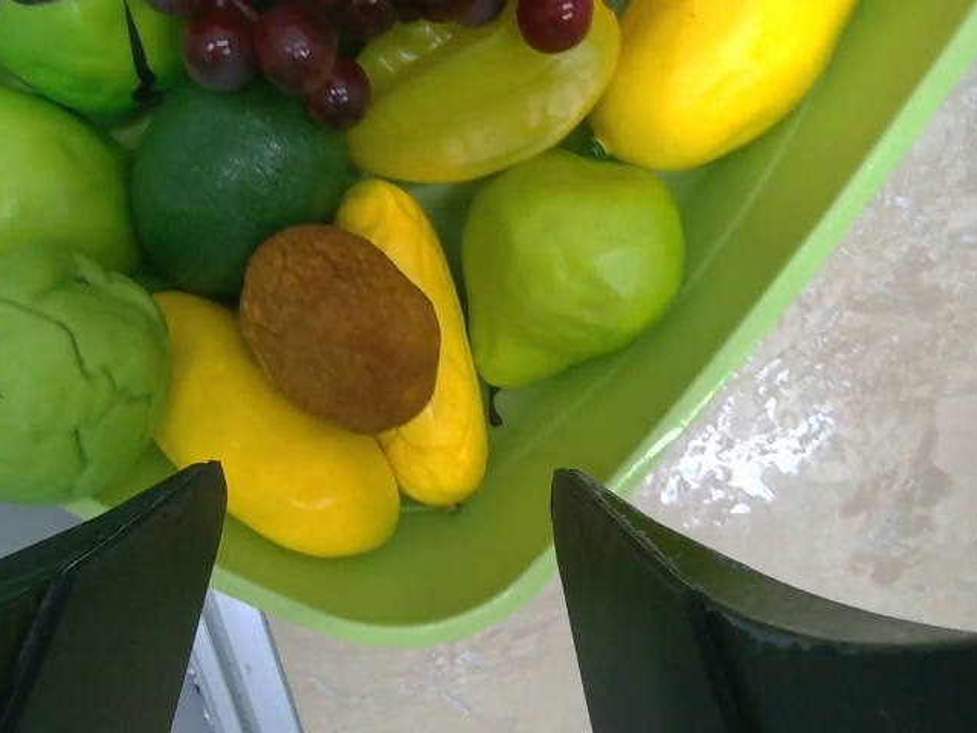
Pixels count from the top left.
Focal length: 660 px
(1) To move the brown fuzzy oval fruit at (x=341, y=329) away from the middle of the image, do I slide it right or left?
Solution: left
(2) The brown fuzzy oval fruit at (x=341, y=329) sits toward which compass direction, east or west, if this photo was taken with the camera level and looking north?
Solution: west
